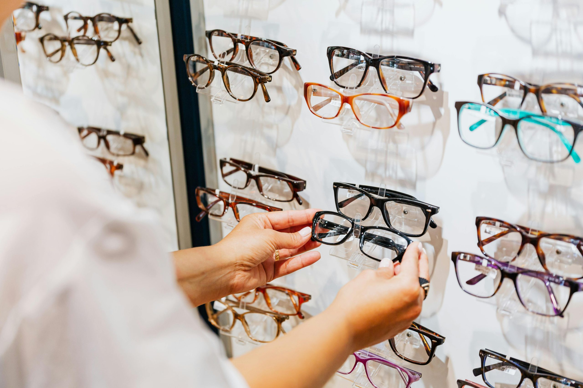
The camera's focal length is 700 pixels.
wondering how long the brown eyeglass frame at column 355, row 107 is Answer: Roughly 13.1 centimeters.
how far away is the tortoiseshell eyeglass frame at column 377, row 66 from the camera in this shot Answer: Close to 87.3 centimeters.
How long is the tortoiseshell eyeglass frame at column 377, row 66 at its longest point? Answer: About 13.6 centimeters, I think.
